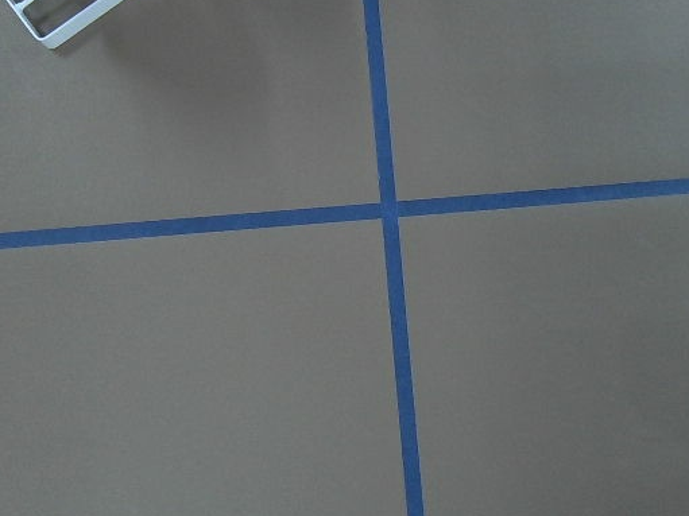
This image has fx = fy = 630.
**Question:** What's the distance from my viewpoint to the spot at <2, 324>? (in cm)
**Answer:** It's 39.1 centimeters away.

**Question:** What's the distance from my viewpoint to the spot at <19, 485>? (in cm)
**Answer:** It's 38.6 centimeters away.

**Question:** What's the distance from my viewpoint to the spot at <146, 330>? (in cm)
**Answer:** It's 38.9 centimeters away.

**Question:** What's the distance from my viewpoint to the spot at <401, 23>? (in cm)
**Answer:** It's 39.6 centimeters away.

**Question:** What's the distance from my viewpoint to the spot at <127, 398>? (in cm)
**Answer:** It's 38.7 centimeters away.

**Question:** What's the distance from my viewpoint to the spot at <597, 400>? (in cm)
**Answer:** It's 38.3 centimeters away.

